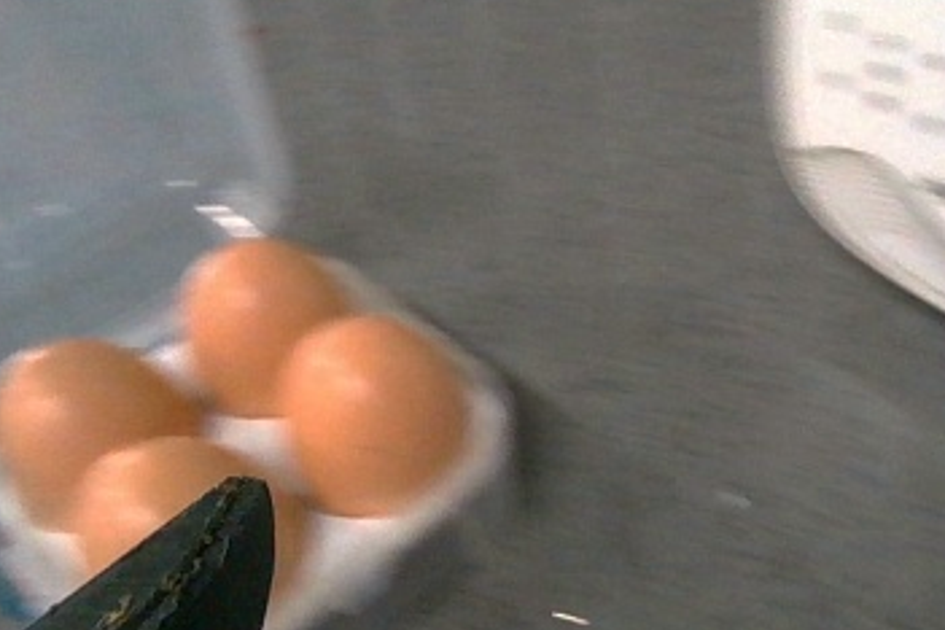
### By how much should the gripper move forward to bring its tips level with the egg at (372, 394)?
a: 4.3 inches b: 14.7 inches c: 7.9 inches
a

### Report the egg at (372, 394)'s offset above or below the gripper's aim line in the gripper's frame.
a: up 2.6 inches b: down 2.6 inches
b

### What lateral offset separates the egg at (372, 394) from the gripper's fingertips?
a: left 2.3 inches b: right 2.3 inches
a

